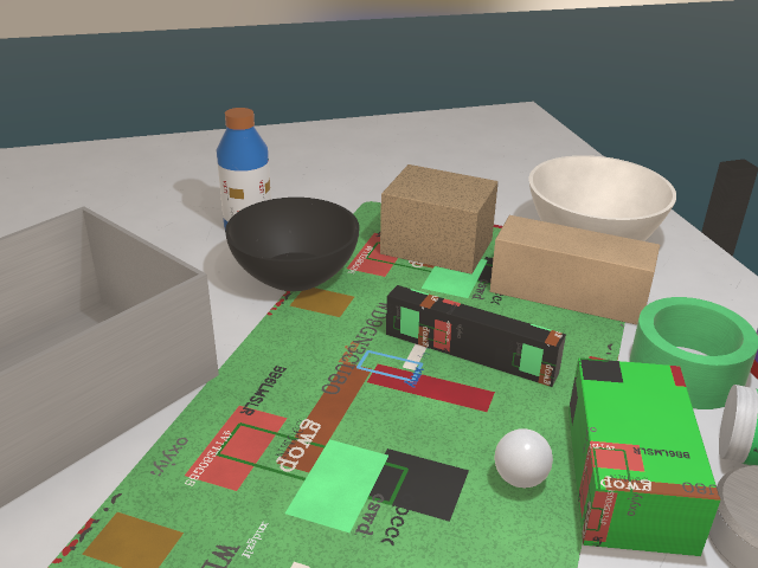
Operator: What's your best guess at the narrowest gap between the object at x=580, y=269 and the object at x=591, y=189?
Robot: Approximately 0.8 centimeters
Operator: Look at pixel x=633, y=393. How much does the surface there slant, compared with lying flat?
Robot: Approximately 0°
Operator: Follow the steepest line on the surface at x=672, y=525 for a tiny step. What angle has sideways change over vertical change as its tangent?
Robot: Approximately 0°
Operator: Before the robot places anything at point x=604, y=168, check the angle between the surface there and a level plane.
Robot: Approximately 72°
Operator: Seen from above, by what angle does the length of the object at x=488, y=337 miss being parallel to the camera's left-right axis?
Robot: Approximately 27°
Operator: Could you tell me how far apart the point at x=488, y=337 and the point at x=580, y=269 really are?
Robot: Approximately 13.3 centimeters
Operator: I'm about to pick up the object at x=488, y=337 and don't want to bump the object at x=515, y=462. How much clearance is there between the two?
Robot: Approximately 9.3 centimeters
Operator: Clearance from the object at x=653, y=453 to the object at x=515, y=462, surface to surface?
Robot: Approximately 2.1 centimeters
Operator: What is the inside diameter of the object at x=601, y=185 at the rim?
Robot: Approximately 14.9 centimeters
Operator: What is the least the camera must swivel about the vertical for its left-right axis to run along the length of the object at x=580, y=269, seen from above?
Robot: Approximately 22°
